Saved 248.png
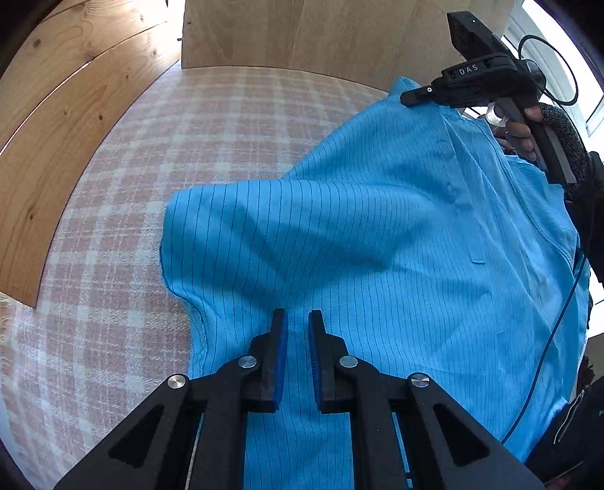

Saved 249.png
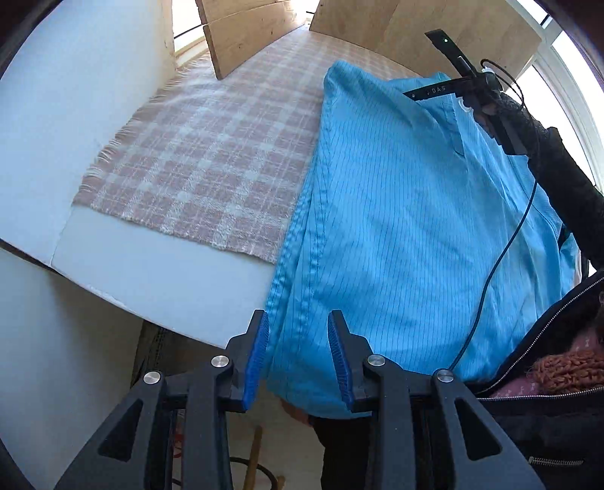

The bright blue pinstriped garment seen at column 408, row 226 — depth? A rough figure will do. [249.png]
8 inches.
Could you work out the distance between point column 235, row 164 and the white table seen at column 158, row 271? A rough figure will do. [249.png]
5 inches.
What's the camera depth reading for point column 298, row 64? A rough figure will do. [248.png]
12 inches.
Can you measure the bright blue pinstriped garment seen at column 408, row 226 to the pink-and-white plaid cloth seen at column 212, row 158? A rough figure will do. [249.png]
8 inches.
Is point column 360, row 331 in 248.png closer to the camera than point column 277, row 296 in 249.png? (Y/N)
Y.
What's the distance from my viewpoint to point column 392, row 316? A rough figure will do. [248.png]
5 inches.
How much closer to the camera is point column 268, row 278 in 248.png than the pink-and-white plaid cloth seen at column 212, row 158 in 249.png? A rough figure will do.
3 inches.
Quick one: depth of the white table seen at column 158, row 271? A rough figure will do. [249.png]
6 inches.
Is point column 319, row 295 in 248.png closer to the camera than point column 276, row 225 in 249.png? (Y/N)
Y.
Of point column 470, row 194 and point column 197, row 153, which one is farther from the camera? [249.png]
Point column 470, row 194.
